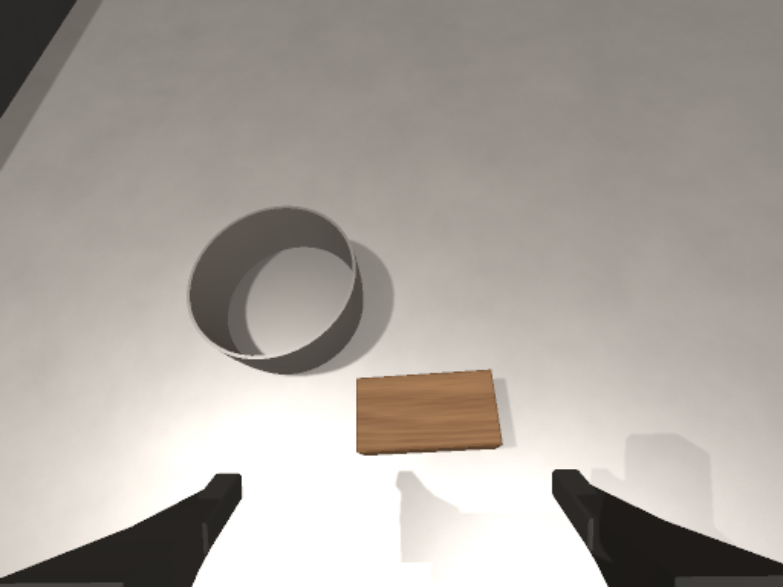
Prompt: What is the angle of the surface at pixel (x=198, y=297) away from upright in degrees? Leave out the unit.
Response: 1

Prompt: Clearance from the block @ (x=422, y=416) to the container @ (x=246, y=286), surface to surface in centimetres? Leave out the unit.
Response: 3

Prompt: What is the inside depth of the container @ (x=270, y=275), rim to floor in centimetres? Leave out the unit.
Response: 5

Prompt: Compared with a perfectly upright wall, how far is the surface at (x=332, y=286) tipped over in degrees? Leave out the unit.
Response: 90

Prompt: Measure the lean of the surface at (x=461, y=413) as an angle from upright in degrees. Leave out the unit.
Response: 90

